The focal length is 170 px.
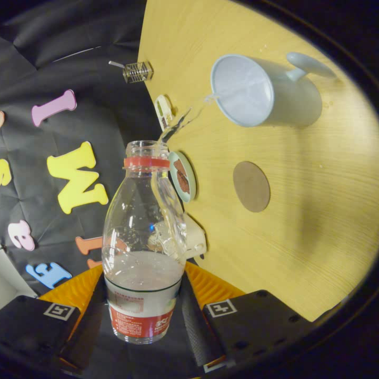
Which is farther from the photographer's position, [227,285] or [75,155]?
[75,155]

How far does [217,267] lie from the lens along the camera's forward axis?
54.6cm

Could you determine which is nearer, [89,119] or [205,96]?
[205,96]

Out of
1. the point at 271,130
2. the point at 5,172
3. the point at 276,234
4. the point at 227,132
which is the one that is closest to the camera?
the point at 271,130

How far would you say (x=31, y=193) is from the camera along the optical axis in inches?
26.40

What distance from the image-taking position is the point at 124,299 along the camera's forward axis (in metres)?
0.086

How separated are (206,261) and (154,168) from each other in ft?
2.097

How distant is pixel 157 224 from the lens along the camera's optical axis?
97mm

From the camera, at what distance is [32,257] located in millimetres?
709

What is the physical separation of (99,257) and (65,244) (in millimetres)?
225

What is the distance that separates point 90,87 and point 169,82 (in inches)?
21.90

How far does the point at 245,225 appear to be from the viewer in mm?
352

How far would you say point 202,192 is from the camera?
1.743 ft

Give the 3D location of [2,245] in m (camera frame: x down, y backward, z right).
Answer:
(0.498, -0.628, -1.345)

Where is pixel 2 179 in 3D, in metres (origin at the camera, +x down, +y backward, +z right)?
(-0.095, -0.597, -1.148)

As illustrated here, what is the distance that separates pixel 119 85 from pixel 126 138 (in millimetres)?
359

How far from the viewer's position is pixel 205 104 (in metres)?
0.336
